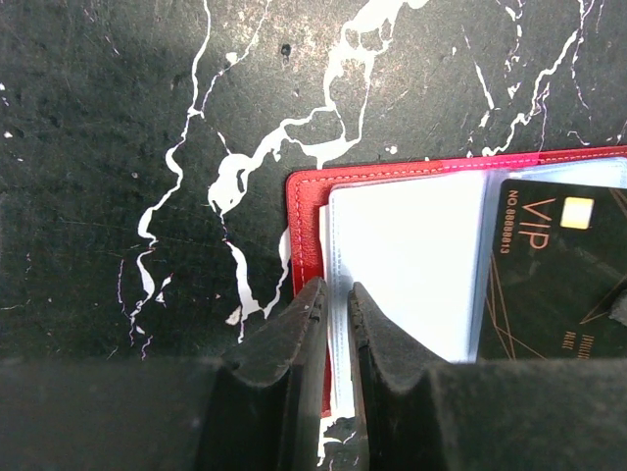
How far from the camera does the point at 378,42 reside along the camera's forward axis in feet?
0.447

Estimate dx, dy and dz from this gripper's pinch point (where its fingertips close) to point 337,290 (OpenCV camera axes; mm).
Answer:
(1, 1, 8)

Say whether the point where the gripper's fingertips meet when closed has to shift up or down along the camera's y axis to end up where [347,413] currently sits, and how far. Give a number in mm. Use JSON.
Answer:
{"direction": "down", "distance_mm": 57}

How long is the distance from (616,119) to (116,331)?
0.695 ft

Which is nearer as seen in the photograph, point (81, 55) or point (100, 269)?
point (81, 55)

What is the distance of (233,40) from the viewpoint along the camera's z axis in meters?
0.127

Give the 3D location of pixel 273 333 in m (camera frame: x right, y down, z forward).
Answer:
(-0.009, 0.022, 0.095)

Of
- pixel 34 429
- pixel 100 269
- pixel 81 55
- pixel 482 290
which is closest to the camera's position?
pixel 34 429

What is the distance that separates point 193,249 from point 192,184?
0.072ft

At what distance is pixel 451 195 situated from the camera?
15.8 cm

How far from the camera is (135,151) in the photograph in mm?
130

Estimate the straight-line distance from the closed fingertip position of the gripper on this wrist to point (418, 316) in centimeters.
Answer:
4.3

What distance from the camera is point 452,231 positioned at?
162mm

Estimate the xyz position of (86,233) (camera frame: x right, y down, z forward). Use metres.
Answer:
(-0.070, -0.001, 0.135)

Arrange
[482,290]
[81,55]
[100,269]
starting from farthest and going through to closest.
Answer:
[482,290] > [100,269] > [81,55]

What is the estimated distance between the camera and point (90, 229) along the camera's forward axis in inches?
5.31

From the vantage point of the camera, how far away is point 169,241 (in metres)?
0.142

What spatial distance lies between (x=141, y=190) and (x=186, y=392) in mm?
113

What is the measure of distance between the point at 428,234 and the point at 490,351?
0.058 meters

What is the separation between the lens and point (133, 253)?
0.140 m

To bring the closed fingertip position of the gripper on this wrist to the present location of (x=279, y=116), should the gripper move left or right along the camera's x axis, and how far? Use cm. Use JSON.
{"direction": "left", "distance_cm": 1.9}

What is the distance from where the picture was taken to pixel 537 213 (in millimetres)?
147

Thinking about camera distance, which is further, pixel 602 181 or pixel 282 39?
pixel 602 181

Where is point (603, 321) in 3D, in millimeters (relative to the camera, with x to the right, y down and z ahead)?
(107, 31, 147)

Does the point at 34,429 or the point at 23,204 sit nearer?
the point at 34,429

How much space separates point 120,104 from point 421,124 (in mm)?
97

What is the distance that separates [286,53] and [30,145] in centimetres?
7.8
